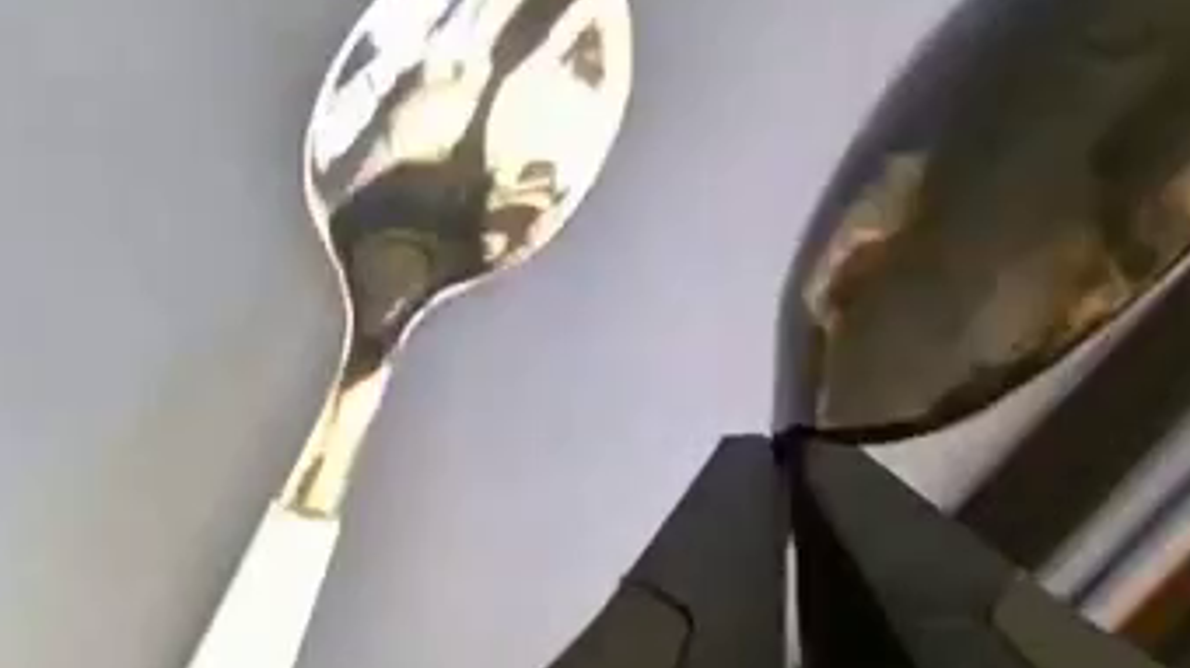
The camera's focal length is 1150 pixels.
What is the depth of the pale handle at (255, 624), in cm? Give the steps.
True size ≈ 1.1 cm
Edge pixels: (217, 605), (299, 646)
Size in pixels = sqrt((299 - 217)^2 + (646 - 605)^2) = 92 px
Depth = focal length * true size / size in pixels = 1150 * 1.1 / 92 = 13.8 cm
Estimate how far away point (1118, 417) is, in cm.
16.7
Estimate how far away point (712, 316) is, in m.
0.143
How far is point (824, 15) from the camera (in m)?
0.132
